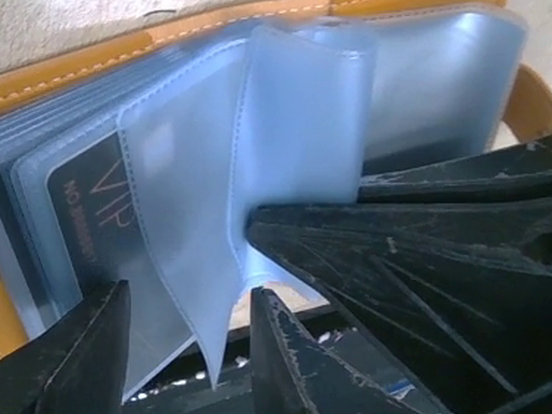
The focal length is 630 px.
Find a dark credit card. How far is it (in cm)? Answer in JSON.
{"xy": [89, 183], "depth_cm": 13.0}
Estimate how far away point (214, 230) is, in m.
0.16
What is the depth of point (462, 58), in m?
0.16
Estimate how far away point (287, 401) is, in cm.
8.1
